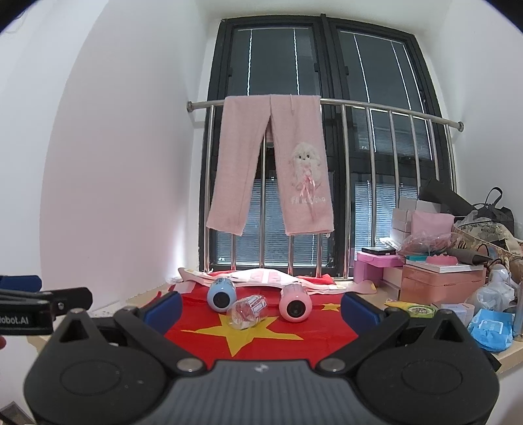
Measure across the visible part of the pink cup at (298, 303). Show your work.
Actual size ≈ 7.7 cm
Opposite edges: (279, 303), (312, 303)
Apparent size = 312 - 279 = 33 px
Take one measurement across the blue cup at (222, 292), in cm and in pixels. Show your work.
Actual size ≈ 9.0 cm
Opposite edges: (210, 307), (232, 282)
Apparent size = √((232 - 210)² + (307 - 282)²) = 33 px
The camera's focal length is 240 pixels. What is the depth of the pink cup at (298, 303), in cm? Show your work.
Distance = focal length × actual size / apparent size = 240 × 7.7 / 33 = 56.0 cm
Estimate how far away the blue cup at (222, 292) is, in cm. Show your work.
Distance = focal length × actual size / apparent size = 240 × 9.0 / 33 = 65.5 cm
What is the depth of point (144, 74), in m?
0.643
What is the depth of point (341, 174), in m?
1.079
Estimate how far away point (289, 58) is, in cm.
118.3
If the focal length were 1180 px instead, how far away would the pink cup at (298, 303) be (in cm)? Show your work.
Distance = focal length × actual size / apparent size = 1180 × 7.7 / 33 = 275.3 cm
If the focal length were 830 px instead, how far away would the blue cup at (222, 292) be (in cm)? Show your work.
Distance = focal length × actual size / apparent size = 830 × 9.0 / 33 = 226.4 cm
